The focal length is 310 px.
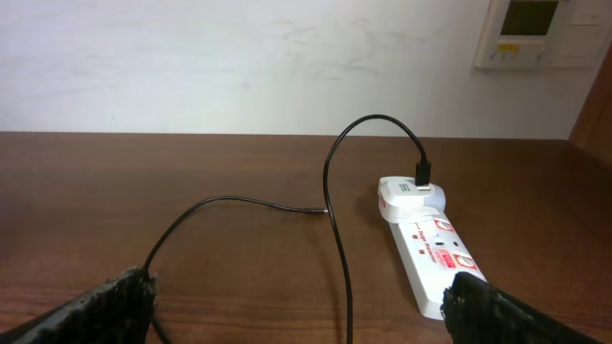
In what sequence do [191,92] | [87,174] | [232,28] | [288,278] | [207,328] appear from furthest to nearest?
[191,92], [232,28], [87,174], [288,278], [207,328]

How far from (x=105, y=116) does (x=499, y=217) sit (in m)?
0.695

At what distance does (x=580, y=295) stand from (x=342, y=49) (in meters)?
0.465

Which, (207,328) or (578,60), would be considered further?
(578,60)

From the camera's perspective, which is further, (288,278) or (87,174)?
(87,174)

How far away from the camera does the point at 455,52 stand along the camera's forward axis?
1.816ft

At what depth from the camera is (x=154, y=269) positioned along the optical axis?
1.037 feet

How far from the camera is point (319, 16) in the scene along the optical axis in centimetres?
52.3

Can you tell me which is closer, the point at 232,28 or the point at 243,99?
the point at 232,28

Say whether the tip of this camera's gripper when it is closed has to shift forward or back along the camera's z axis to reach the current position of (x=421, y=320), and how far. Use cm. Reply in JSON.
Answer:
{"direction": "forward", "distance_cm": 17.8}

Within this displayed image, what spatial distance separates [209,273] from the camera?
314mm

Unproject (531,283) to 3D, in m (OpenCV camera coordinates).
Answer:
(0.231, 0.113, 0.312)

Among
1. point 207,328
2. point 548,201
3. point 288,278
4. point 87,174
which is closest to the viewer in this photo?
point 207,328

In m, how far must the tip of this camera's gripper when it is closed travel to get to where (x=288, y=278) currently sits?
0.228

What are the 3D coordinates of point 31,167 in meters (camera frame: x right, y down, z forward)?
(-0.437, -0.006, 0.493)

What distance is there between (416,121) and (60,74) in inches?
26.63

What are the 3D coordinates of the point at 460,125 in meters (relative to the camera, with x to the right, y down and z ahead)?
(0.317, -0.093, 0.625)

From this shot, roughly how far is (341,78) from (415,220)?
0.327 metres

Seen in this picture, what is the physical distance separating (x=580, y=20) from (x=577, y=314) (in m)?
0.503

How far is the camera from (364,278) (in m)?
0.313

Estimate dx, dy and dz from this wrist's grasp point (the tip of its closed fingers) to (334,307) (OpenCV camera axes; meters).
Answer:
(0.028, 0.089, 0.189)

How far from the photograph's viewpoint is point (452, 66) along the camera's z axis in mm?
566

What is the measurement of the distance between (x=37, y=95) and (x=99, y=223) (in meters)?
0.383

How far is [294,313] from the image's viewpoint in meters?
0.277

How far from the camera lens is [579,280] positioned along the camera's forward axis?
0.316 metres

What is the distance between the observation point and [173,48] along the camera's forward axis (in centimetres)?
54.3

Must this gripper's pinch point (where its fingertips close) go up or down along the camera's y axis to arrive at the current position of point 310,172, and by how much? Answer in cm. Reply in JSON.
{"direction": "up", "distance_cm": 3.3}
